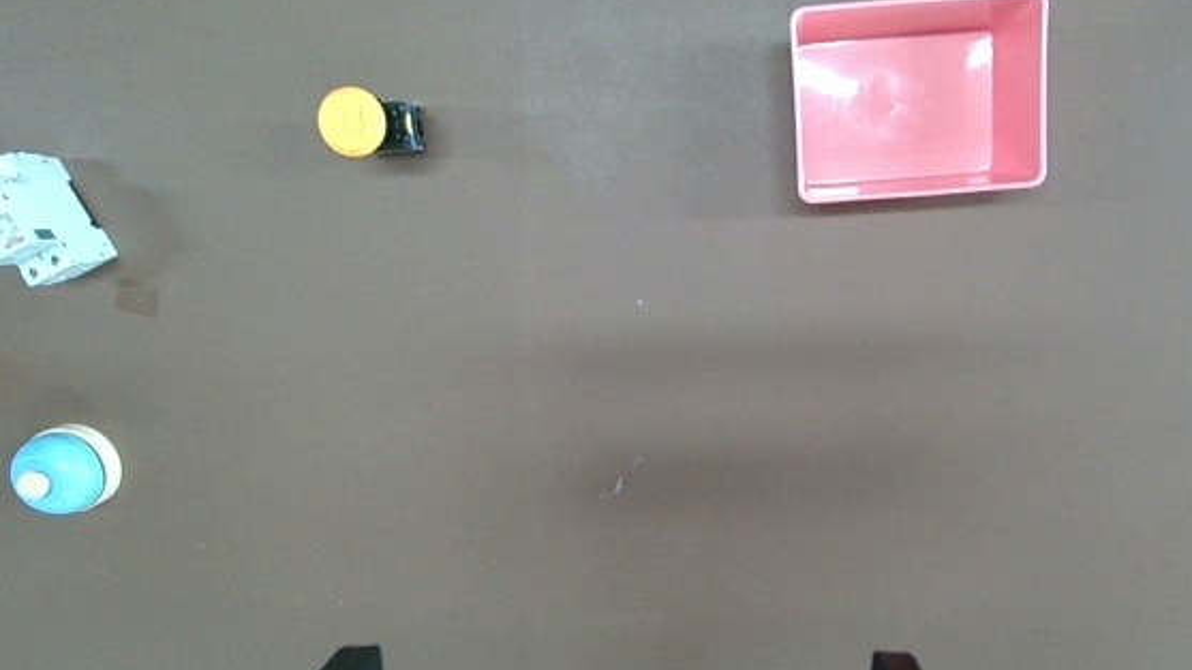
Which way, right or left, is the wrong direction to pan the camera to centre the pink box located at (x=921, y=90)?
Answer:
left
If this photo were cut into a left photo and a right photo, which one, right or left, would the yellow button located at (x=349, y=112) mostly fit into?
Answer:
left
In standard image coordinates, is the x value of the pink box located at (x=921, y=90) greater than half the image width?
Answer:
yes
